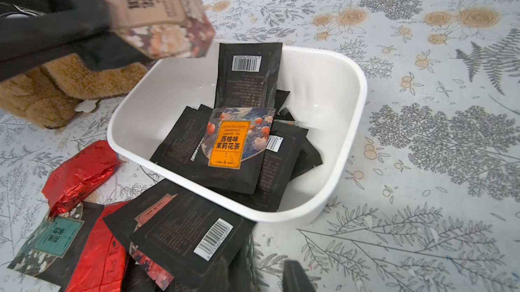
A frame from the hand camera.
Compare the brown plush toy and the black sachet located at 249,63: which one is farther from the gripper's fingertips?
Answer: the brown plush toy
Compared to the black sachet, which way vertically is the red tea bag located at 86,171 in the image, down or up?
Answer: down
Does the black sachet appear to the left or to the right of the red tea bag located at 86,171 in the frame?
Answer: right
